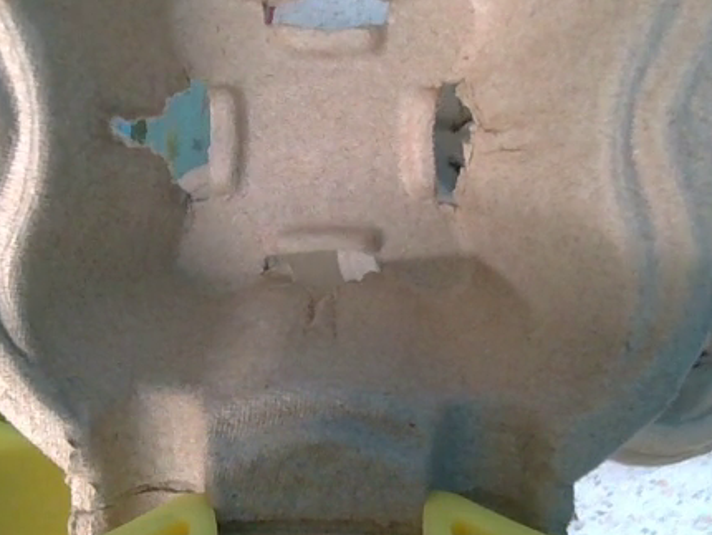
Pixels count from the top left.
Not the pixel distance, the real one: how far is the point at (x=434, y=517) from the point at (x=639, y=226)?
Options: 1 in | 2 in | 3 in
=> 2 in
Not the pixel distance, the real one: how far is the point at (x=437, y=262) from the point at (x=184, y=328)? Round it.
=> 2 in
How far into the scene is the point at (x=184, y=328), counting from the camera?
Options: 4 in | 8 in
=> 4 in
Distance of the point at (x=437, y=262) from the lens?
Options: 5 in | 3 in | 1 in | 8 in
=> 5 in
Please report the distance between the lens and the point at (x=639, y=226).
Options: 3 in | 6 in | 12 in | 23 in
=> 3 in
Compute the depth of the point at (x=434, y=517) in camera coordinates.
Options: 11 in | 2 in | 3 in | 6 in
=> 3 in
